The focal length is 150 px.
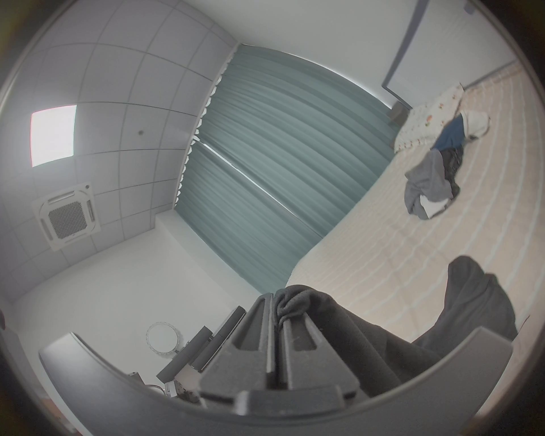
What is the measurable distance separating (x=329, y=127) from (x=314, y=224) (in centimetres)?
115.2

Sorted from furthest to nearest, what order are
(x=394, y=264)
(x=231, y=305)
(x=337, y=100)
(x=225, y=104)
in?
(x=231, y=305) > (x=225, y=104) > (x=337, y=100) > (x=394, y=264)

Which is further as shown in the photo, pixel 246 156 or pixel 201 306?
pixel 201 306

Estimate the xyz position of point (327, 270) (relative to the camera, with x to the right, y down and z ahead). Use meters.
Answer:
(0.344, 0.320, 0.845)

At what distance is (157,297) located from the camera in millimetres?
1834

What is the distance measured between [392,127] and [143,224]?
4.18 meters

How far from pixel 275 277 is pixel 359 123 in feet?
7.94

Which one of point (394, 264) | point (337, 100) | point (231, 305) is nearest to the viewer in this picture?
point (394, 264)

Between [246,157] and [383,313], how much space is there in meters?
2.01

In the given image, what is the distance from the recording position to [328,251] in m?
1.06

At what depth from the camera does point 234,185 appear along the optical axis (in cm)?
207.7

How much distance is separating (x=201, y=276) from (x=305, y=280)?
83.26 inches

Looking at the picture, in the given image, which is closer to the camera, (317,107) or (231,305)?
(317,107)

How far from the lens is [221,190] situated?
2.20 metres

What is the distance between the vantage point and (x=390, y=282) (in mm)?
354

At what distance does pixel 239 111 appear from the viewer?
1689 millimetres

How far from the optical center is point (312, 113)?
1.40 meters

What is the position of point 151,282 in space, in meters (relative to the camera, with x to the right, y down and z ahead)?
(-2.046, 1.085, 1.931)

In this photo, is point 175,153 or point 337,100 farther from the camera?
point 175,153

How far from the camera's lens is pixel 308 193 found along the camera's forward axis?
1.72m

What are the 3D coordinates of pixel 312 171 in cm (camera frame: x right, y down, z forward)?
(47.4, -53.9, 161.6)

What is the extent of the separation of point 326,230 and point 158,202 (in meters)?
2.97

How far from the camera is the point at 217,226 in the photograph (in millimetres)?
2493
